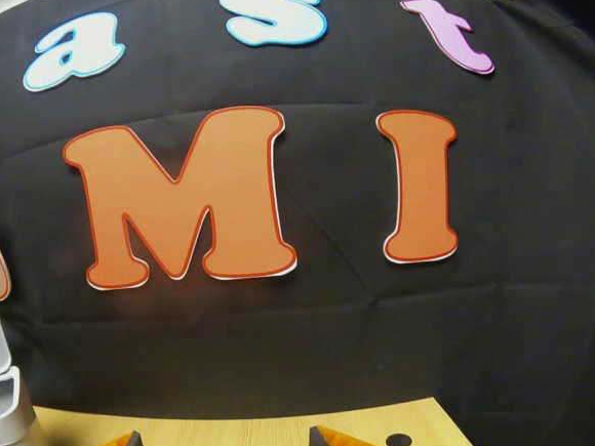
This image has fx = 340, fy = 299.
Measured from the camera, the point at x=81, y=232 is 507 millimetres away.
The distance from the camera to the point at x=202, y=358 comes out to 561 millimetres.
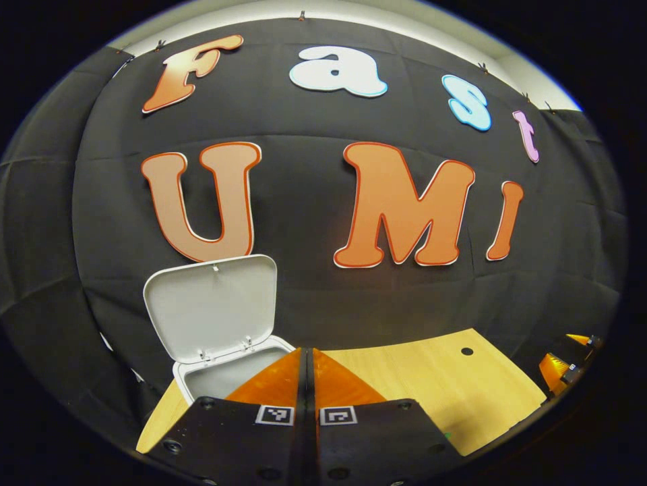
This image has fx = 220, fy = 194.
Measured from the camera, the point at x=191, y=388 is 225 millimetres away.
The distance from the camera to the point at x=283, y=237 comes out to 459 millimetres.
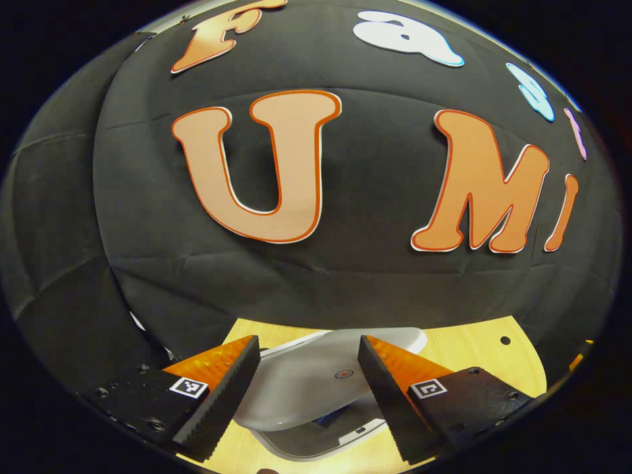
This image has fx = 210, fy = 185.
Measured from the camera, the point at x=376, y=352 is 112 millimetres away.
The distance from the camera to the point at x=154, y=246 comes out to 402 millimetres.
